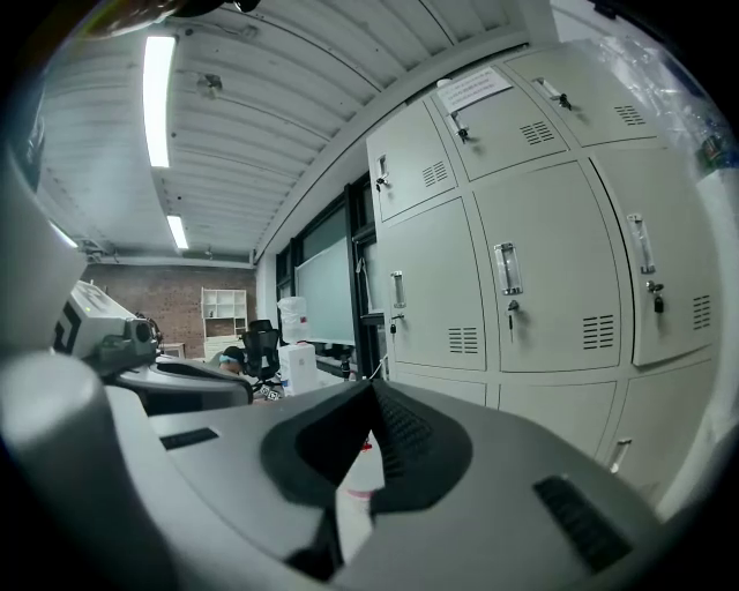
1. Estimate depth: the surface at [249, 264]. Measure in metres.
about 3.940 m
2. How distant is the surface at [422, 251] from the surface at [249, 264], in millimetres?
about 4824 mm
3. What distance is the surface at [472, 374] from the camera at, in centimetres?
about 35.7 cm
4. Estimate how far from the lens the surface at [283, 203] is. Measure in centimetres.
about 241.7 cm
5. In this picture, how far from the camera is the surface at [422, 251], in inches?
about 18.0 in
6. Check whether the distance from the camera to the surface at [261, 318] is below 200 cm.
no
